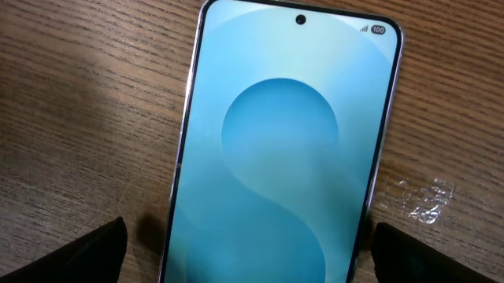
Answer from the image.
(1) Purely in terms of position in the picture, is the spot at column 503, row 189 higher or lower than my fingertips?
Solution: higher
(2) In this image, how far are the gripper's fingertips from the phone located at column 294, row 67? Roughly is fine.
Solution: 6 cm
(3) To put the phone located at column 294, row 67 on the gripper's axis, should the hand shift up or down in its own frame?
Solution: up
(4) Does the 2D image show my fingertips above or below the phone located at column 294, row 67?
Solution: below
